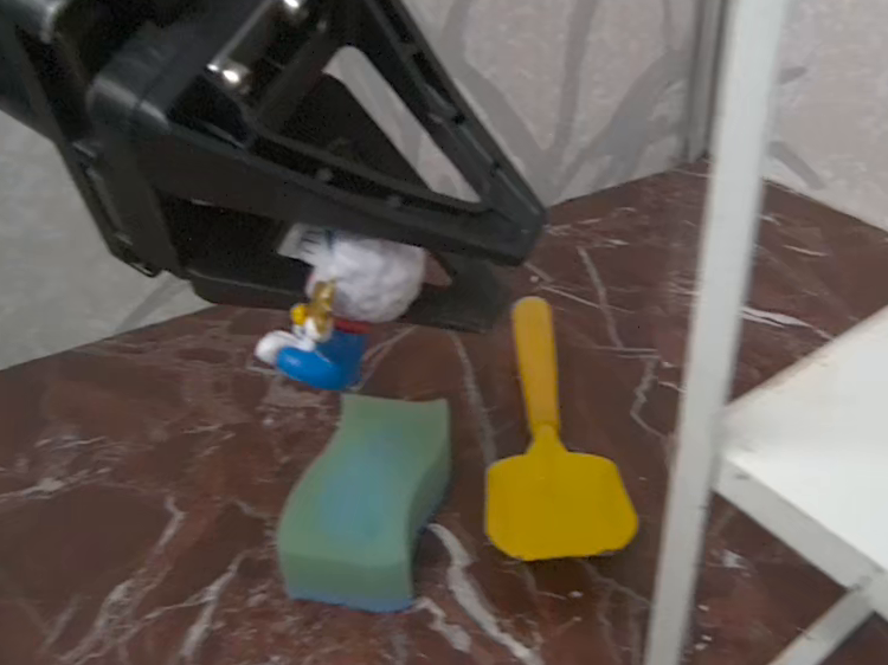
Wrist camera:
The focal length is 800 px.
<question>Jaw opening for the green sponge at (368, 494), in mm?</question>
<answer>64 mm</answer>
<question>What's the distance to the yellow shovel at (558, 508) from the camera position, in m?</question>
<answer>0.402 m</answer>
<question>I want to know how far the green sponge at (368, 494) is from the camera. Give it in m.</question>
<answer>0.378 m</answer>
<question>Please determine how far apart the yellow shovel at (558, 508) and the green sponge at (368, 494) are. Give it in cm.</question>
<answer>9.4 cm</answer>
